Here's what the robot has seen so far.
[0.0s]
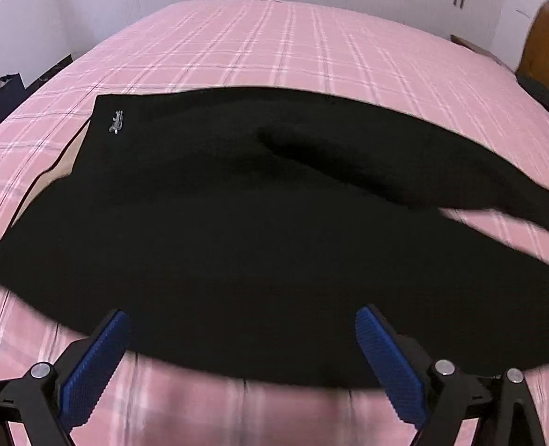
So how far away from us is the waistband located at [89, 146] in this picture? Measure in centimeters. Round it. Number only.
32

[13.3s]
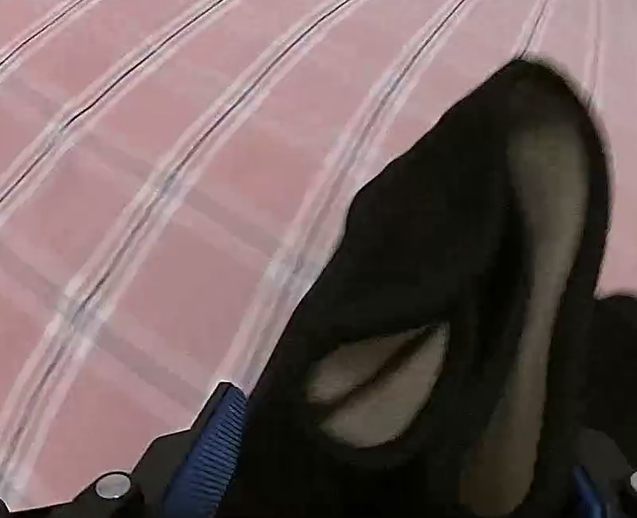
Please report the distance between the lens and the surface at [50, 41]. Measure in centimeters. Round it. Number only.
30

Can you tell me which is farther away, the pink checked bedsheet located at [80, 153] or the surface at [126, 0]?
surface at [126, 0]

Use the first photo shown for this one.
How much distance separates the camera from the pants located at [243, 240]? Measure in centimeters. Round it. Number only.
25

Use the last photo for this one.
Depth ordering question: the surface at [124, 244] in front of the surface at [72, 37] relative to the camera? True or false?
True

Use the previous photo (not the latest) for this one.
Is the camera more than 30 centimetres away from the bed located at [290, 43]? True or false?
True

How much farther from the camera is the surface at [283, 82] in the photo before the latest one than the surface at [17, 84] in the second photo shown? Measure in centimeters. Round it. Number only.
19

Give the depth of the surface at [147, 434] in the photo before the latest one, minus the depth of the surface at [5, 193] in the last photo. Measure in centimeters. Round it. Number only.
-8

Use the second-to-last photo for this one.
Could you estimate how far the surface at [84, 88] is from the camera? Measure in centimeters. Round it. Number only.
44

